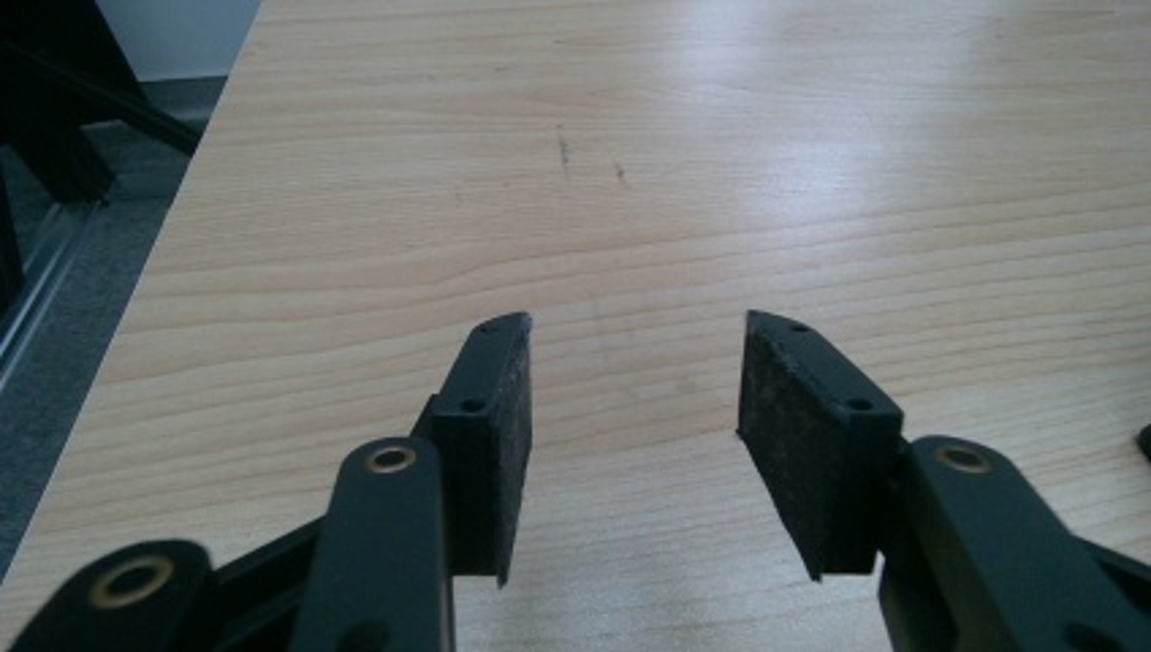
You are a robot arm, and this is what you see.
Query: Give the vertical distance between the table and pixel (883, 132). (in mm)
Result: 0
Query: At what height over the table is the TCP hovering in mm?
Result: 51
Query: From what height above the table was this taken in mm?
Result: 143
